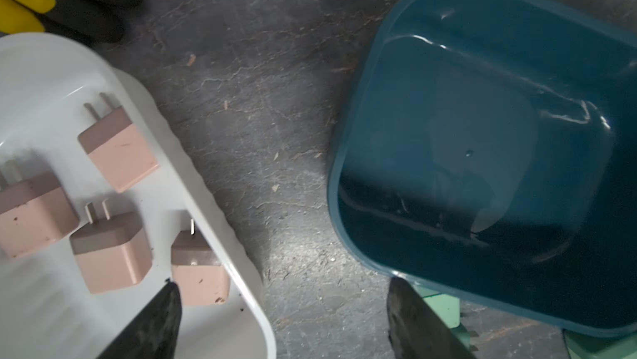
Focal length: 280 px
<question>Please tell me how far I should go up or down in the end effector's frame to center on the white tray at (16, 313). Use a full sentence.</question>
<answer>The gripper's vertical error to the white tray at (16, 313), expressed in its own frame, is 92 millimeters down.</answer>
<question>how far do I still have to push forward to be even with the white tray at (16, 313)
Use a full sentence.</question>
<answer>Measured along the approach axis, the fingertips are short of the white tray at (16, 313) by 60 millimeters.</answer>
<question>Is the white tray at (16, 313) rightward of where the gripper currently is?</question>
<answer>No.</answer>
